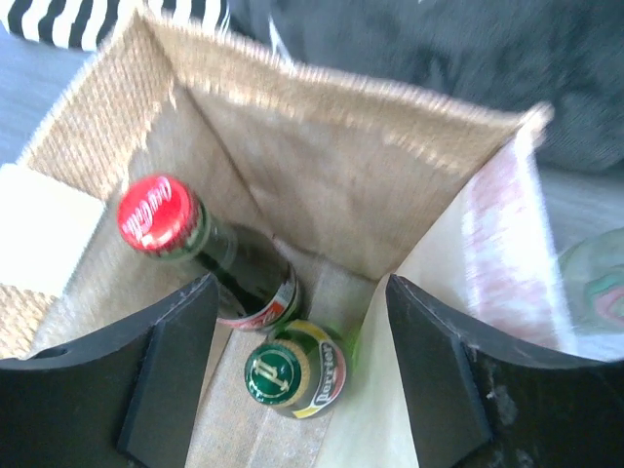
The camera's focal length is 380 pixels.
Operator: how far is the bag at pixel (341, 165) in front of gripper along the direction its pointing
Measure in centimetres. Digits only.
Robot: 6.2
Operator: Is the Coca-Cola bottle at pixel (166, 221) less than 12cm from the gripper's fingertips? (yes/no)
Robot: Yes.
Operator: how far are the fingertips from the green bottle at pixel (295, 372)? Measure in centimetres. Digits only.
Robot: 4.2
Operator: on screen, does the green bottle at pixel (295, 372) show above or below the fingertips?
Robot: Below.
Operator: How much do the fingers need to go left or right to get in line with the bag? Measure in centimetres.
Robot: right: 1.9
